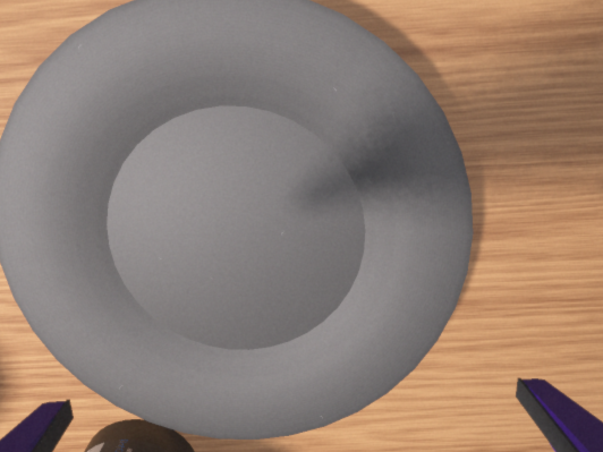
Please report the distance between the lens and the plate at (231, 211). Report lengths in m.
0.217
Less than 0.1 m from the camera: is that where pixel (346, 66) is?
no
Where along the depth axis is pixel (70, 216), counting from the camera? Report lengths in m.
0.213
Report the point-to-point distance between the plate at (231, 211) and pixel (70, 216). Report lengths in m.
0.073
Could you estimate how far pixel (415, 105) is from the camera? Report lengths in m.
0.191
